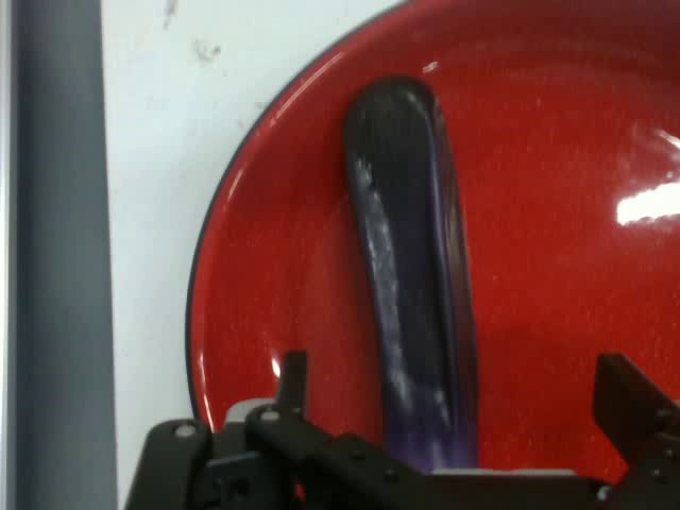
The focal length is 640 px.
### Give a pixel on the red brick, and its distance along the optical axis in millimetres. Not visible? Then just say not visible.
not visible

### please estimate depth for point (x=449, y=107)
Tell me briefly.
From the viewpoint of this photo, point (x=449, y=107) is 263 mm away.

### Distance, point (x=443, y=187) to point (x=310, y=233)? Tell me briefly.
Measured in 3D, the distance from point (x=443, y=187) to point (x=310, y=233) is 67 mm.

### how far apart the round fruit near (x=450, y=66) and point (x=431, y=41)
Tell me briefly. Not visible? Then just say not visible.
not visible

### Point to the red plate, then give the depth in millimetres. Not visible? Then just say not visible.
(x=553, y=160), 251 mm

